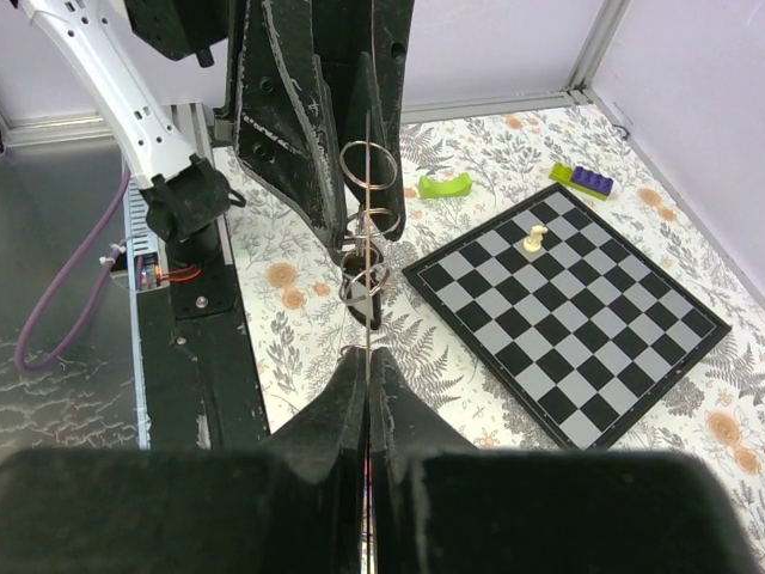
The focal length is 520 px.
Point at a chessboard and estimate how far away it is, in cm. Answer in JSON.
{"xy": [576, 319], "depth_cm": 65.6}
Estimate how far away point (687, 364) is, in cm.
63.8
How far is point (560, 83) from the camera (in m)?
1.023
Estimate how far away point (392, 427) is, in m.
0.087
